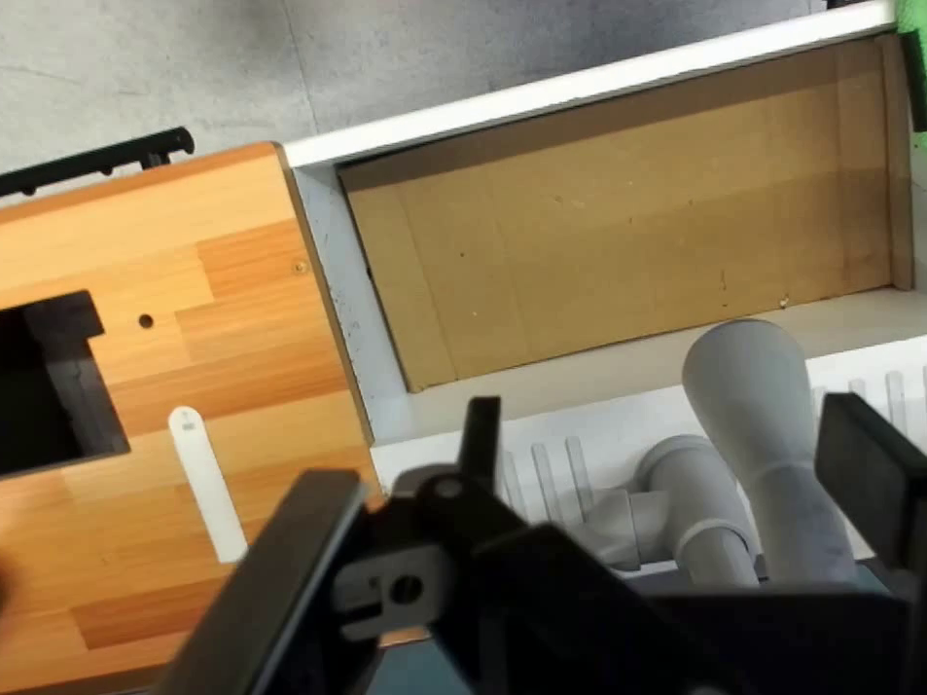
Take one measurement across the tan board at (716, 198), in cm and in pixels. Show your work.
Physical size ≈ 32.4 cm
Edges: (373, 271), (906, 158)
Size in the image = sqrt((906 - 373)^2 + (271 - 158)^2) = 545 px
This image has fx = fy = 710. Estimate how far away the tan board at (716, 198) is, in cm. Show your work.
Depth = focal length * physical size / size in the image = 710 * 32.4 / 545 = 42.2 cm
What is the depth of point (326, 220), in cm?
39.0
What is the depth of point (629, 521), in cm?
32.0
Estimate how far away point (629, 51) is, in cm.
85.8
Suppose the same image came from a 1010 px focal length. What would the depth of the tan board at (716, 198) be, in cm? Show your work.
Depth = focal length * physical size / size in the image = 1010 * 32.4 / 545 = 60.0 cm
